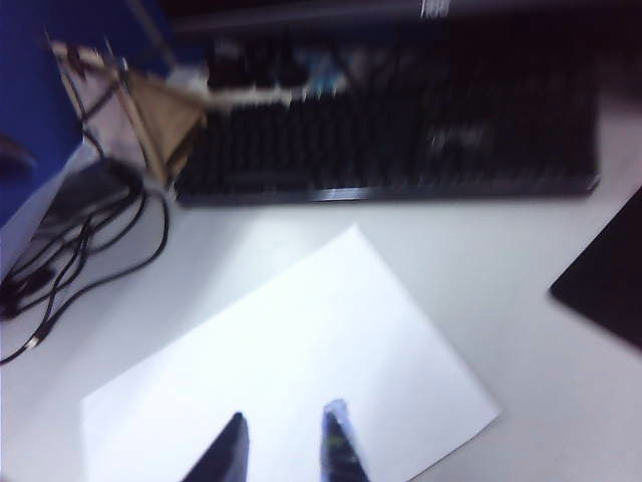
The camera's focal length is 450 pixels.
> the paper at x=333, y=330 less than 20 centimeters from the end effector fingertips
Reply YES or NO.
NO
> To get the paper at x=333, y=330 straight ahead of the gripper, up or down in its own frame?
down
